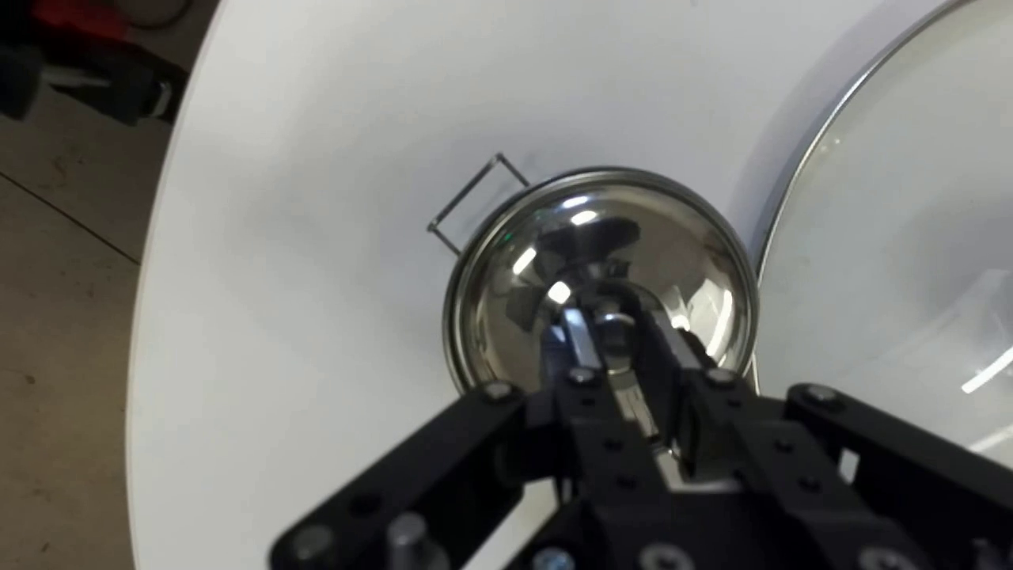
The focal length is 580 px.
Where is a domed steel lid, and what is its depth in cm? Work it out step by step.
Location: (603, 226)
Endpoints: (448, 289), (747, 263)
Size in pixels = √((747 − 448)² + (289 − 263)²) = 300 px
Real size ≈ 9.7 cm
Depth = focal length × real size / size in pixels = 580 × 9.7 / 300 = 18.8 cm
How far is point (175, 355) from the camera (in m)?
0.226
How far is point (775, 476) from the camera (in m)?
0.091
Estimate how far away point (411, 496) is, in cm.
9.0
